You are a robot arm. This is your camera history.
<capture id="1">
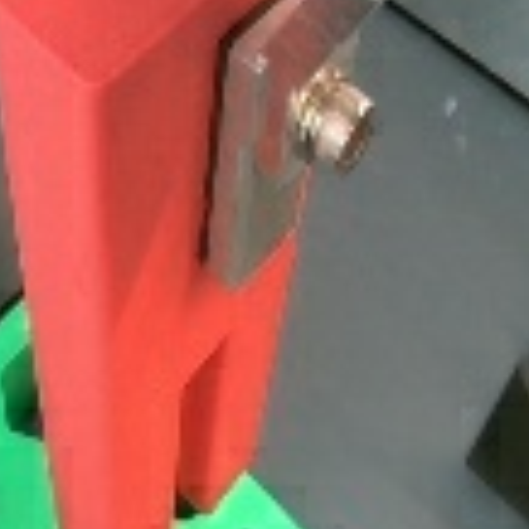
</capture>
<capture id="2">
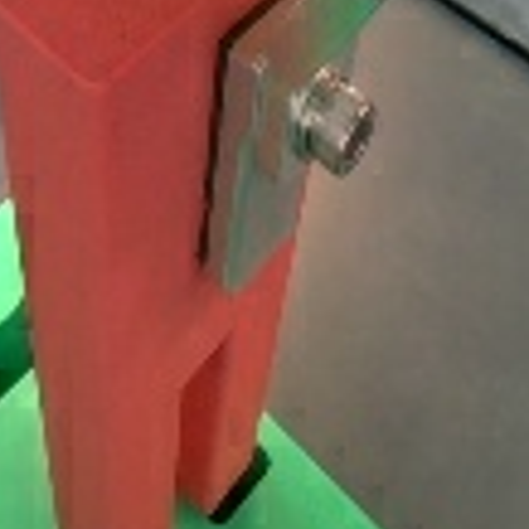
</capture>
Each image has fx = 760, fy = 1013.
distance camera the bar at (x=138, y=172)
11.5 centimeters.
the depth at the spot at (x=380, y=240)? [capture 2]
37.7 centimeters.
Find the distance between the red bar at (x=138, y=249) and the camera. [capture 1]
13.2 centimeters.
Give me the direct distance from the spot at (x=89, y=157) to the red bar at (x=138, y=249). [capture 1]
2.3 centimeters.
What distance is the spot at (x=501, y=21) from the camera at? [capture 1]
64.9 centimeters.
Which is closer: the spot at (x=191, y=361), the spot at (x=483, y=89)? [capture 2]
The spot at (x=191, y=361).
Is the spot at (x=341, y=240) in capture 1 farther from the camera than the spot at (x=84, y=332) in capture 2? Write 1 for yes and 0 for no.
1
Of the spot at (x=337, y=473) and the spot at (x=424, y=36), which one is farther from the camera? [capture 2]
The spot at (x=424, y=36).
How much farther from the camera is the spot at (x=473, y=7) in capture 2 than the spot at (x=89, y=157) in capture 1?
36.3 centimeters.
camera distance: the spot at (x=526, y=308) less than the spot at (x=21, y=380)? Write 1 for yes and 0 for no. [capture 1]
0
